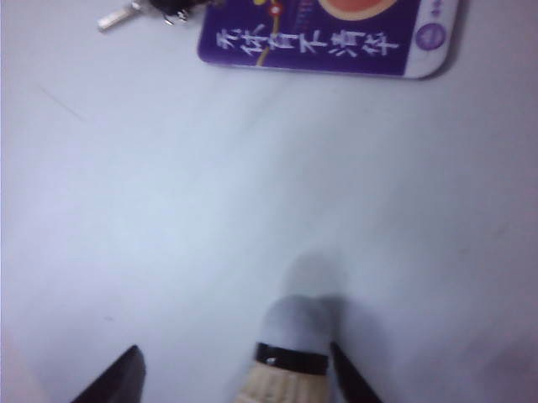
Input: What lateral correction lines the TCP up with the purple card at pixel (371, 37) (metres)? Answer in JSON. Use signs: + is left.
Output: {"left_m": -0.045}
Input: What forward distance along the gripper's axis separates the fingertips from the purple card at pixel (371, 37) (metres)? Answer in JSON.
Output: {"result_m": 0.102}
